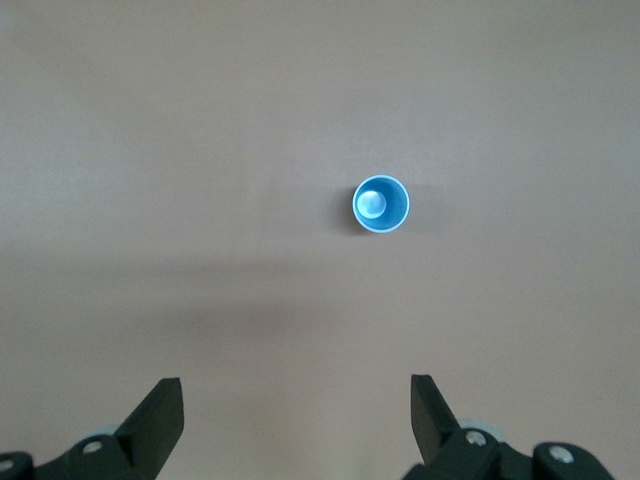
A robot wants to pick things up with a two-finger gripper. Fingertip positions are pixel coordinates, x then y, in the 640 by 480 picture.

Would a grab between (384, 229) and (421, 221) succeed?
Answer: No

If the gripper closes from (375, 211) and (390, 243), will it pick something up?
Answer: Yes

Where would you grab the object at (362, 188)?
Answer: [[372, 233], [373, 174]]

